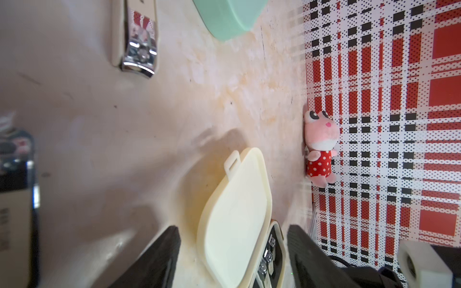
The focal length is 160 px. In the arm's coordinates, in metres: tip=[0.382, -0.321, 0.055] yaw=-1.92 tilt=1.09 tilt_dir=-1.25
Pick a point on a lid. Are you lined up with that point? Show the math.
Lid: pixel (237, 219)
Going straight down, the gripper lands at: (206, 226)
Error right in the image ≈ 0.043 m
Error up in the image ≈ -0.008 m, ignoring height (the point only appears above the landing spot because of the viewpoint)
Image right, in the arm's axes = (cos(yaw), sin(yaw)) = (cos(-1.92), sin(-1.92)) = (-0.342, -0.940)
Image up, in the arm's axes = (-sin(yaw), cos(yaw)) = (0.940, -0.342)
Move = error right * image right + error up * image up = 0.043 * (-0.342, -0.940) + (-0.008) * (0.940, -0.342) = (-0.022, -0.038) m
Goal = tip + move = (0.382, -0.321) + (-0.022, -0.038) = (0.360, -0.359) m
Distance to move = sqrt((-0.022)^2 + (-0.038)^2) = 0.044 m
Lined up (within 0.02 m)? 0.044 >= 0.02, so no
